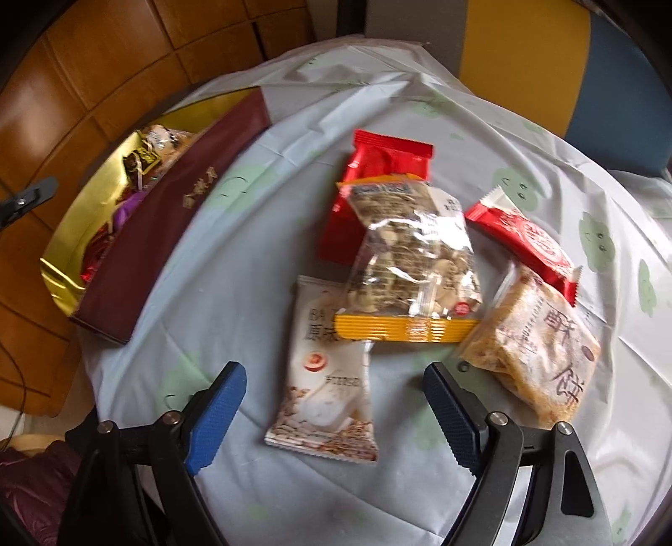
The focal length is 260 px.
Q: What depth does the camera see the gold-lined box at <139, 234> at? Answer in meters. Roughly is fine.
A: 0.14
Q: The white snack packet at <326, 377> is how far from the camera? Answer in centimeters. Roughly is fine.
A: 11
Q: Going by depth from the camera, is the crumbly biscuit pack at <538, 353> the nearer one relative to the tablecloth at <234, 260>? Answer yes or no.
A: Yes.
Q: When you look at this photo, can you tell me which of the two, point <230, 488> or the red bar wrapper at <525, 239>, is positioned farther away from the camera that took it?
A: red bar wrapper at <525, 239>
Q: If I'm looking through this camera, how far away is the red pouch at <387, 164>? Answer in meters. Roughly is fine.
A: 0.16
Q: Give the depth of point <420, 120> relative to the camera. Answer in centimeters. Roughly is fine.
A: 21
